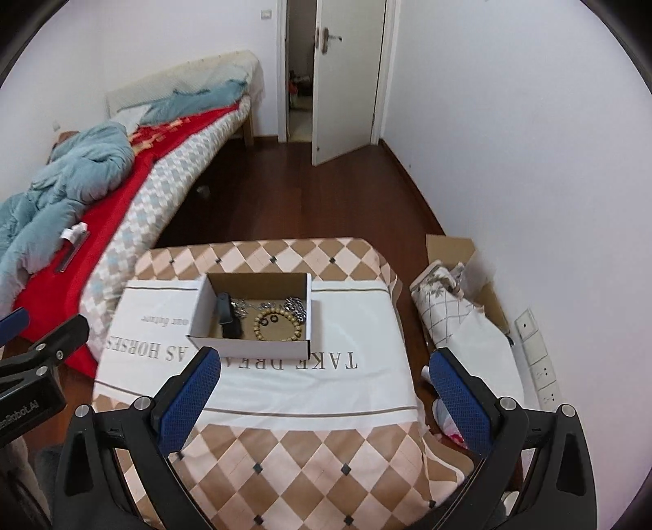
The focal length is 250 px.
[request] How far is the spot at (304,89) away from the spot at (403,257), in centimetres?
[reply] 431.3
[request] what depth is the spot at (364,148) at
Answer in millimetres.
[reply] 2069
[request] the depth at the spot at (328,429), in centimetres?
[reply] 30.8
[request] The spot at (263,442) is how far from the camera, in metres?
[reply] 0.289
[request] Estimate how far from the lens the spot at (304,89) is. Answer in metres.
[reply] 3.727
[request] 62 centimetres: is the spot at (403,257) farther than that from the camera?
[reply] yes
